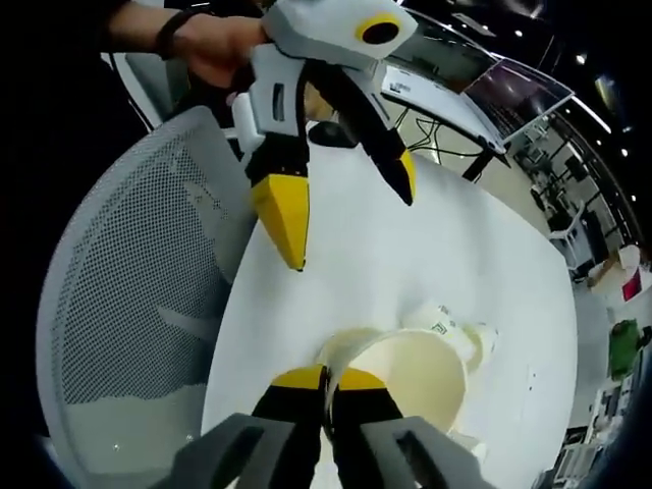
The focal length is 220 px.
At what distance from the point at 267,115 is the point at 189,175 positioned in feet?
0.476

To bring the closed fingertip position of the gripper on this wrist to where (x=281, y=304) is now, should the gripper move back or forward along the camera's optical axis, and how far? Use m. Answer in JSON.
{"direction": "forward", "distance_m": 0.113}

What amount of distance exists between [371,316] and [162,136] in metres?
0.307

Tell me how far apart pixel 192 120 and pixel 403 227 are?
32.6 centimetres

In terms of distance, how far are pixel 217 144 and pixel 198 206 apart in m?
0.076

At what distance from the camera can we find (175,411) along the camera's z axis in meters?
0.168

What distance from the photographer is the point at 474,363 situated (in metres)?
0.189

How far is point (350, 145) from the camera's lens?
1.244ft

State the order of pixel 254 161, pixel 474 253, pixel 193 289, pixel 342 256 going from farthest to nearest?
pixel 474 253, pixel 342 256, pixel 193 289, pixel 254 161

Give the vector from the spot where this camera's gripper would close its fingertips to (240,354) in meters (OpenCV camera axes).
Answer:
(-0.106, 0.047, 0.080)

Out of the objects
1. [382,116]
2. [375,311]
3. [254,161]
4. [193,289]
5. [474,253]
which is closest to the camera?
[254,161]

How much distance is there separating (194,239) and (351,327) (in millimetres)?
207

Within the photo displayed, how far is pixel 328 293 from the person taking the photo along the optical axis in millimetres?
257

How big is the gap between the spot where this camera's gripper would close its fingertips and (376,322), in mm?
136

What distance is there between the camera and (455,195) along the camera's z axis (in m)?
0.403

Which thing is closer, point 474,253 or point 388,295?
point 388,295

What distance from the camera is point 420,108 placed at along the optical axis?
0.271 meters

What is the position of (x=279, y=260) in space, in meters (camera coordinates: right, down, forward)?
(-0.058, -0.001, 0.262)

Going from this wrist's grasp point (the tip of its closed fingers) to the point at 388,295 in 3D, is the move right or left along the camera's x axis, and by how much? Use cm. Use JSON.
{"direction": "right", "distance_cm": 7.0}

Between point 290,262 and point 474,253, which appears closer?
point 290,262

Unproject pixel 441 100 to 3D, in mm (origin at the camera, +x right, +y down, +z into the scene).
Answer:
(246, -346, 312)

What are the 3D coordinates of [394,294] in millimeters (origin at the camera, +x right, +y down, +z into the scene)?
(90, 45, 273)

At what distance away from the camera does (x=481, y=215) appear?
40.0 cm

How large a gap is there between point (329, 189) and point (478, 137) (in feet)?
0.977

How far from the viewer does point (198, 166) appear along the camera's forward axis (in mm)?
181

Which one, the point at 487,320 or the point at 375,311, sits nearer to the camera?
the point at 375,311

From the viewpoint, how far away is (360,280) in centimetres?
27.1
